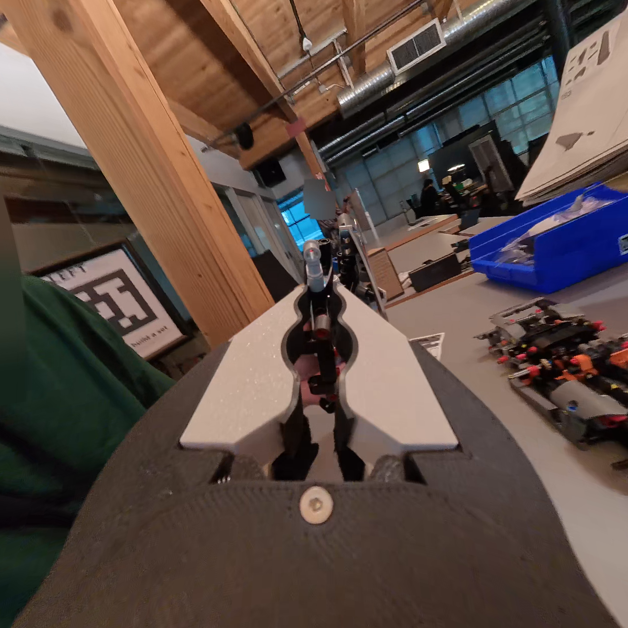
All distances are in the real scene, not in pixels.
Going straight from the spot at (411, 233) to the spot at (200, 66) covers 3.3 m.
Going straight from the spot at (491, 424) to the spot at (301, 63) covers 5.3 m.
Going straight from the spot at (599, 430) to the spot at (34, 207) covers 2.6 m.
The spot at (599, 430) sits 0.2 m from the camera.
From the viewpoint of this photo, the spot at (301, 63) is 3.9 m away.
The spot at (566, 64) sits 0.4 m from the camera.
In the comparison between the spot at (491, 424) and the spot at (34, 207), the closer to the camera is the spot at (491, 424).
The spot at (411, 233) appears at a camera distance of 2.0 m.
